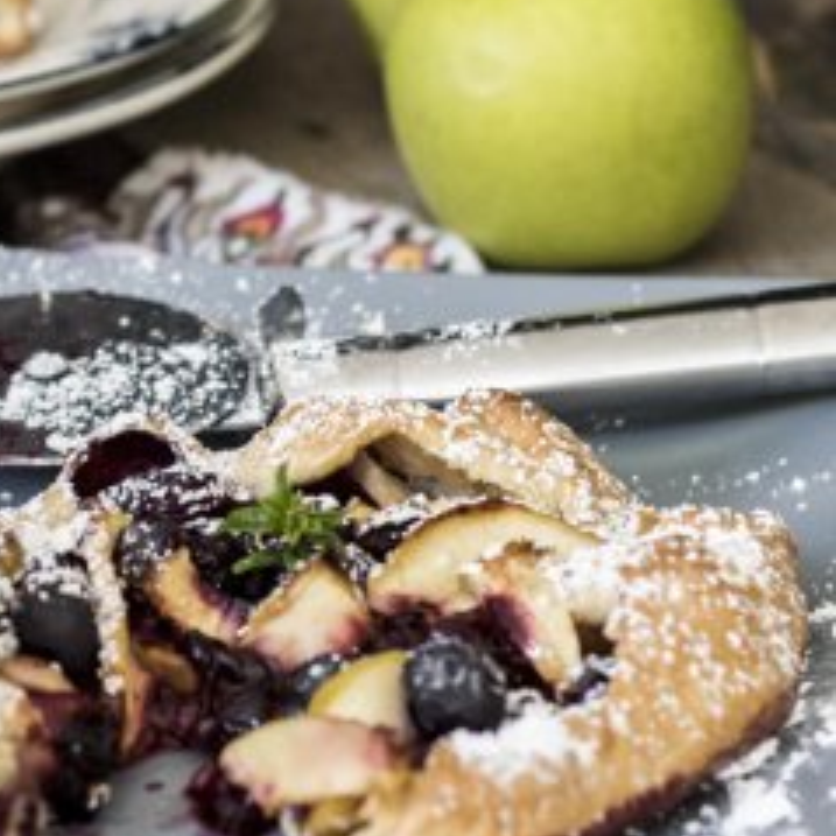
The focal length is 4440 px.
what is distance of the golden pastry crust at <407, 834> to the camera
66.6 cm
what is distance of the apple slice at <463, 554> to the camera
72.8 cm
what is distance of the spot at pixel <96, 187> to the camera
99.4 cm
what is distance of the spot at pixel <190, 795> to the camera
70.5 cm
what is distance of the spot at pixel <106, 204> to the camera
98.5 cm
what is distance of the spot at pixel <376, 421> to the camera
76.8 cm
